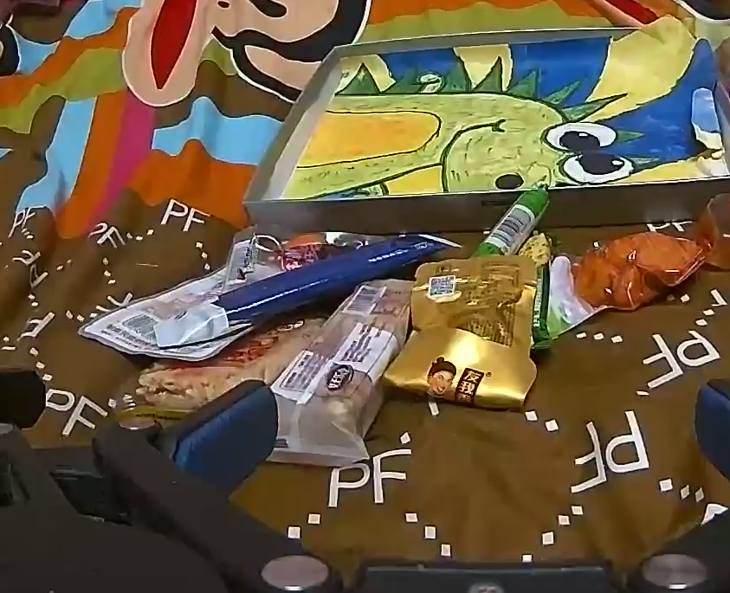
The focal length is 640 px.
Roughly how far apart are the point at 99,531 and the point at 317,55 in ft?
2.038

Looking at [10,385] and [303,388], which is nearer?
[10,385]

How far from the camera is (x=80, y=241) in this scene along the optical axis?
48.5cm

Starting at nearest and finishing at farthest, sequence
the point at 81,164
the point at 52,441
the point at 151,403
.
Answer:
the point at 52,441, the point at 151,403, the point at 81,164

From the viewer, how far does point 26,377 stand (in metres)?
0.181

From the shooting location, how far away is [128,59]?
2.085ft

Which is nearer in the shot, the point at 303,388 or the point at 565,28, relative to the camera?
the point at 303,388

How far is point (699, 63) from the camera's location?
467 millimetres

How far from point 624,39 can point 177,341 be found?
1.557ft

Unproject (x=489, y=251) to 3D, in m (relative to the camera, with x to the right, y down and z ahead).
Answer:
(0.067, -0.024, 0.343)

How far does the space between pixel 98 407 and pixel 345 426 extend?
0.129m

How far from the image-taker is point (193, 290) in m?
0.410

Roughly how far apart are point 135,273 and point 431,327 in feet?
0.677

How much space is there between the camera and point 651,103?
48.6 cm

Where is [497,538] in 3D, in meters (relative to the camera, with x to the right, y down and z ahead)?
(0.044, 0.086, 0.214)

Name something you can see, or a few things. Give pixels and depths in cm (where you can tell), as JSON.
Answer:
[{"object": "shallow metal tray", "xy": [480, 209]}, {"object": "orange packet", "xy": [640, 274], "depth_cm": 30.9}, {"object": "clear-wrapped bar", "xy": [345, 370]}, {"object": "long blue packet", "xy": [324, 283], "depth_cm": 35.0}, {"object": "gold packet", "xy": [475, 335], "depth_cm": 27.6}]

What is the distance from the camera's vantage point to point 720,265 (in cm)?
31.1

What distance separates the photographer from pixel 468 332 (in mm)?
274
